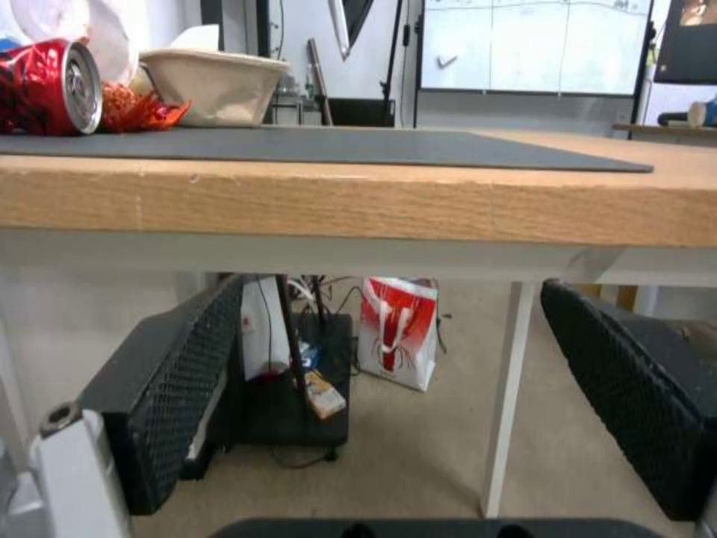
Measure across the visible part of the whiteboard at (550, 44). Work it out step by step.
Actual span ≈ 145.6 cm
Opposite edges: (423, 41), (641, 47)
Span in the image = √((641 - 423)² + (47 - 41)²) = 218 px
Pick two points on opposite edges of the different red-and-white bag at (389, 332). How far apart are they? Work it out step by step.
Actual span ≈ 30.7 cm
Opposite edges: (359, 330), (436, 336)
Span in the image = √((436 - 359)² + (336 - 330)²) = 77 px
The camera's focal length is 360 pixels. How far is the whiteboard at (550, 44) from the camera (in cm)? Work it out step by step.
Distance = focal length · actual span / span in the image = 360 · 145.6 / 218 = 240.4 cm
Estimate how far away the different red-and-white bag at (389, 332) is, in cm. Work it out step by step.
Distance = focal length · actual span / span in the image = 360 · 30.7 / 77 = 143.5 cm
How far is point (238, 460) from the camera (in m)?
1.109
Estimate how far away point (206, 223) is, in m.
0.159
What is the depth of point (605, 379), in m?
0.093
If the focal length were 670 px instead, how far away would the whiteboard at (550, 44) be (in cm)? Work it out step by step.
Distance = focal length · actual span / span in the image = 670 · 145.6 / 218 = 447.5 cm
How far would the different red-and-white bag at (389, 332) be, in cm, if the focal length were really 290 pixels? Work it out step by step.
Distance = focal length · actual span / span in the image = 290 · 30.7 / 77 = 115.6 cm
